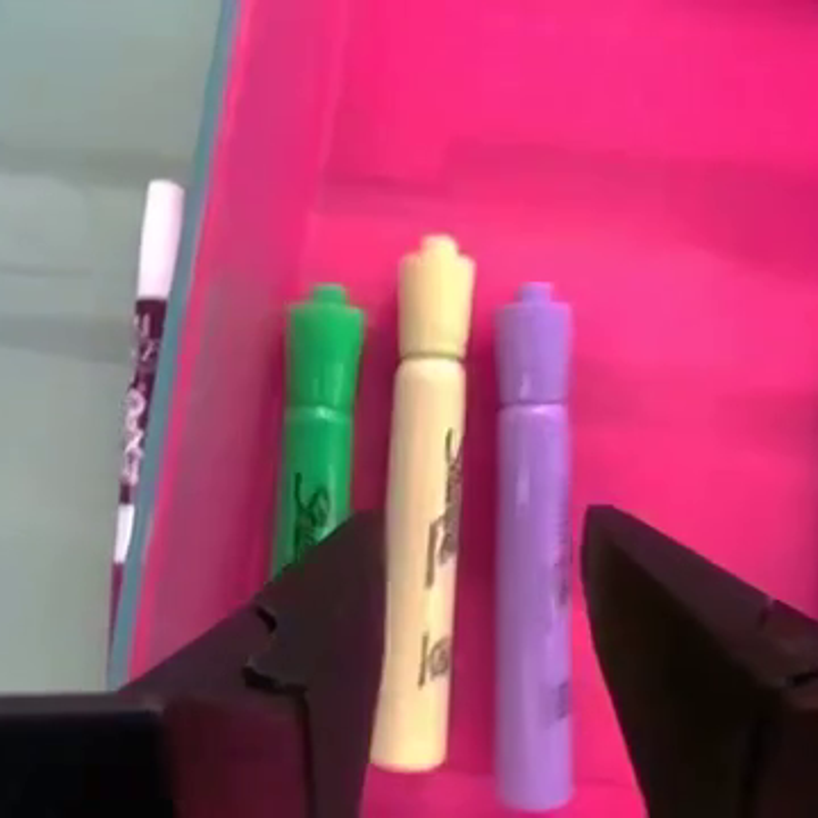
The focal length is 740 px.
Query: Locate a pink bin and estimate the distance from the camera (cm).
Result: (x=680, y=185), 19.0cm
